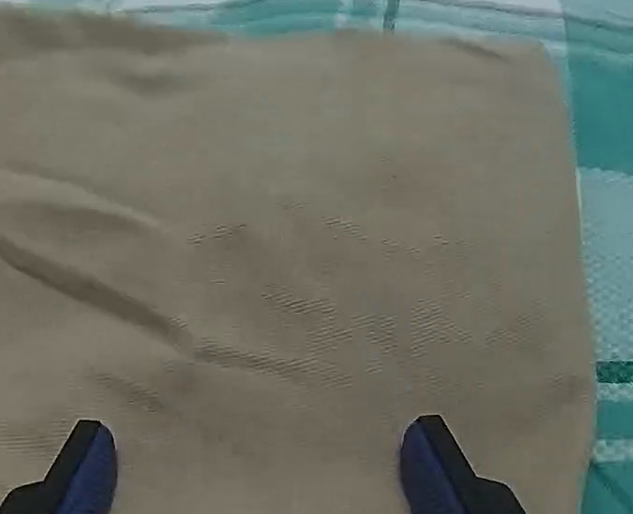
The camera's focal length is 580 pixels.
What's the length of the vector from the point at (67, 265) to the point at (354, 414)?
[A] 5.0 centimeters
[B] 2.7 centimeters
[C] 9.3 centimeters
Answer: C
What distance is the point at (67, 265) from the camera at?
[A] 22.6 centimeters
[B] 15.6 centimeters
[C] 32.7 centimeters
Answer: B
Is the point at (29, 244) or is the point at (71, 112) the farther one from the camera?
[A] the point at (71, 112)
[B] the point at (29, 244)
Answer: A
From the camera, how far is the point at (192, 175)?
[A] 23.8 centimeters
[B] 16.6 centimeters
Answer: B
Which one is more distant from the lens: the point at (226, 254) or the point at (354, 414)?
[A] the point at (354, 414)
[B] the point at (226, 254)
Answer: B
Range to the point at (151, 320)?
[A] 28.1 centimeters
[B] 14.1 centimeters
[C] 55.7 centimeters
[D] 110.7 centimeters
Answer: B
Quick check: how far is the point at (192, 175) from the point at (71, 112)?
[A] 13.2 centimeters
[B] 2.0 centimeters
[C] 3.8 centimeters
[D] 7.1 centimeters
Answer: D
